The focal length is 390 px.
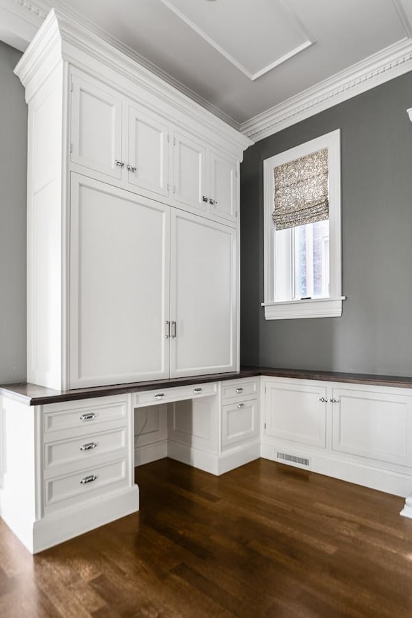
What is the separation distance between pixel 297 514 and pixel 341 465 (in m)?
0.73

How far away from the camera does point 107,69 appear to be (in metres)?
2.50

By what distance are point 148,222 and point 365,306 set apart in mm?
1866

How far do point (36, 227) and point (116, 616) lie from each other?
2.17m

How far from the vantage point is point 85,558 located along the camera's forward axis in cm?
189

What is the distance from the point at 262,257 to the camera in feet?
13.1

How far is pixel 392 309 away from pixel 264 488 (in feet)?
5.53

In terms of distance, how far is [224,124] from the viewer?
129 inches

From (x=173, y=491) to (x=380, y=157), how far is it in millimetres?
3049

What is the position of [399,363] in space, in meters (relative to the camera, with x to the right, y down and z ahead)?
(1.50, 0.42, 2.97)

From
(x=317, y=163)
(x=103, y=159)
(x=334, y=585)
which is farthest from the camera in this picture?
(x=317, y=163)

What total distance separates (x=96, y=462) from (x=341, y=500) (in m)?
1.62

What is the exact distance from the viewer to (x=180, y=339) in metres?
2.90

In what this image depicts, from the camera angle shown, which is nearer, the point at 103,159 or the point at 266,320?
the point at 103,159

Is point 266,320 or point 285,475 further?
point 266,320

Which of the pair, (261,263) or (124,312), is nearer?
(124,312)

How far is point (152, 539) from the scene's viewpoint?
2.06m

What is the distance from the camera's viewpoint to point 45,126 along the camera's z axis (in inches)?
97.8

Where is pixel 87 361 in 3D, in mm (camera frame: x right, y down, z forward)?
(-719, 319, 2341)

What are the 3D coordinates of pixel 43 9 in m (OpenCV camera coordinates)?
(-1.08, -1.98, 2.64)

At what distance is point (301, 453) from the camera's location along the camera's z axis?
313 cm

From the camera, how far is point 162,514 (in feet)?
7.68

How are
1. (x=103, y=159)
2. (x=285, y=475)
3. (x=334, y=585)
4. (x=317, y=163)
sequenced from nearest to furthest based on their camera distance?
(x=334, y=585)
(x=103, y=159)
(x=285, y=475)
(x=317, y=163)
